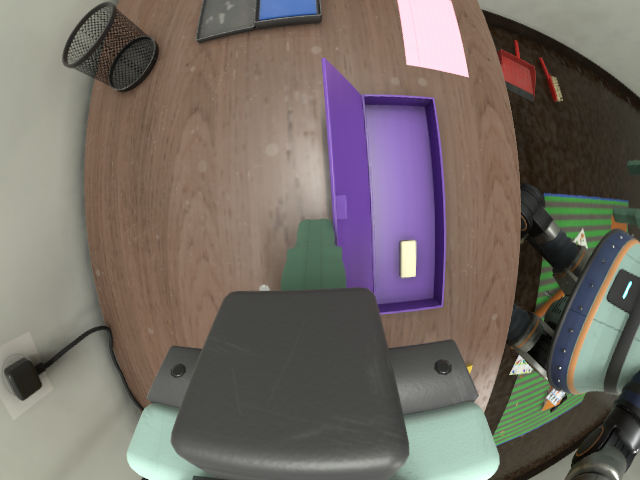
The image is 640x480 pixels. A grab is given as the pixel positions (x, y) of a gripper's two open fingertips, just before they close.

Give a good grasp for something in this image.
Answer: [[386, 258], [423, 257]]

